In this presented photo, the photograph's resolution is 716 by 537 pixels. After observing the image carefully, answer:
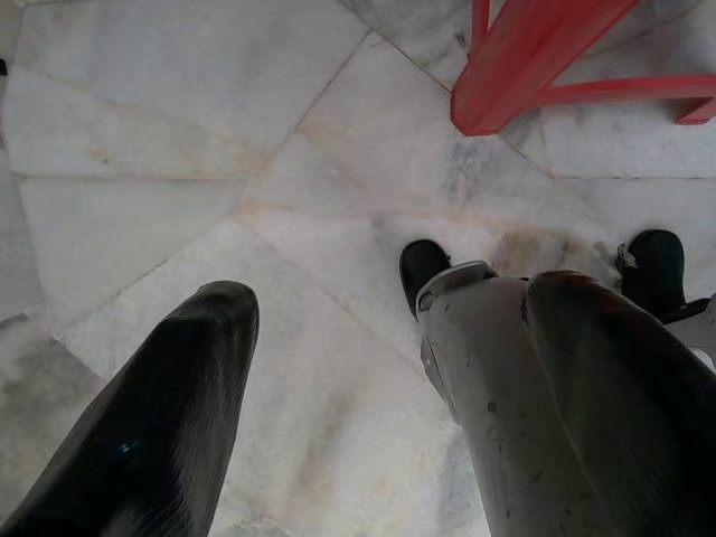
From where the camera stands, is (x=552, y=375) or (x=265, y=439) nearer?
(x=552, y=375)

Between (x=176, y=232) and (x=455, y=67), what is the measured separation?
44.8 centimetres

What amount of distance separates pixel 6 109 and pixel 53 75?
0.278ft

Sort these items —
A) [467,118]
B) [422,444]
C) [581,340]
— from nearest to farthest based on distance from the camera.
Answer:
[581,340] < [467,118] < [422,444]

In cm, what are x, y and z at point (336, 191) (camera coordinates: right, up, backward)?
(-3.6, 10.6, -62.9)

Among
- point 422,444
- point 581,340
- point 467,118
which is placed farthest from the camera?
point 422,444

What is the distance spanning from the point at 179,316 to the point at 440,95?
60.5 centimetres

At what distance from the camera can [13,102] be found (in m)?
0.65

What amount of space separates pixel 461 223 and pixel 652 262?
25.4 cm

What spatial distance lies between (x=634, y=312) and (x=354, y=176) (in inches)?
22.44

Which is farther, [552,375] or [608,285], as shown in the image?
[608,285]

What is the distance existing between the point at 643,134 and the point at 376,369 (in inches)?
18.91

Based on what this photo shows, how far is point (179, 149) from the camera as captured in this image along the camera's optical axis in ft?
2.09

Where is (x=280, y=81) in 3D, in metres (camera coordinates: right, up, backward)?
(-0.113, 0.257, -0.623)

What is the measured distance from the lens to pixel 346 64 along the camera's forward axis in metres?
0.62

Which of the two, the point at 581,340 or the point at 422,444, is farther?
the point at 422,444

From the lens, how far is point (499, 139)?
2.015 feet

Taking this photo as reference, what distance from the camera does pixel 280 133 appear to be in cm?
62.8

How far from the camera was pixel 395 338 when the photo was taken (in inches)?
25.07

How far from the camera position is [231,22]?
0.62m

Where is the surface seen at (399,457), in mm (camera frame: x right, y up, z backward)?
(54, -269, -650)

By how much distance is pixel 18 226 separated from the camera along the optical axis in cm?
65.6

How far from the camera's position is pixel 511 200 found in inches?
24.39
